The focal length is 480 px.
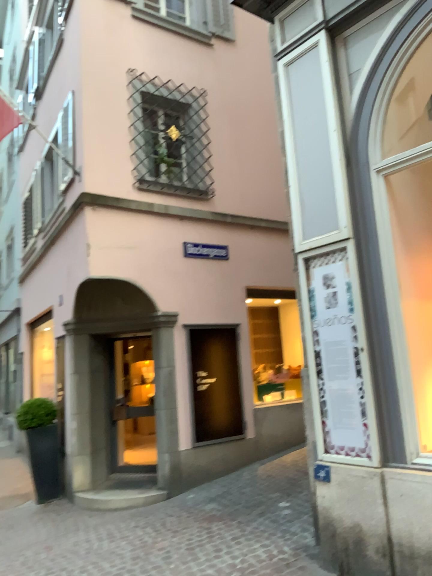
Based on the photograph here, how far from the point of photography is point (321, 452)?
361cm

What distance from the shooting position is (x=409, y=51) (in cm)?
342

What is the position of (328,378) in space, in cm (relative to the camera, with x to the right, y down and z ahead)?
(85, 72, 362)

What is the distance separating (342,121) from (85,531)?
4.50 metres

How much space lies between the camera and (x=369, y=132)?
11.6 ft

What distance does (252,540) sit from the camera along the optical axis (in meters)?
4.09

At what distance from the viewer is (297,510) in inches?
183

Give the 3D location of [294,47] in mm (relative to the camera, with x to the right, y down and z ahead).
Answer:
(666, -1958, 4031)

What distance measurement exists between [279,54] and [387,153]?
135cm

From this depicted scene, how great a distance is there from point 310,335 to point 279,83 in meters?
2.19

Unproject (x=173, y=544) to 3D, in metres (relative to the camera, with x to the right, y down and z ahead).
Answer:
(-0.36, 2.27, 4.18)

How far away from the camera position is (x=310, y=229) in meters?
3.81

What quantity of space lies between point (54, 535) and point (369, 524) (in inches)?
126

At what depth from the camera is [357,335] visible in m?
3.43

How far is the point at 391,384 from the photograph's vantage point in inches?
129

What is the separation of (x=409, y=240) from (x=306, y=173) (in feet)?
3.16

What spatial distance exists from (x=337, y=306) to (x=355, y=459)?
109cm

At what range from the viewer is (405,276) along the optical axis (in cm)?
342
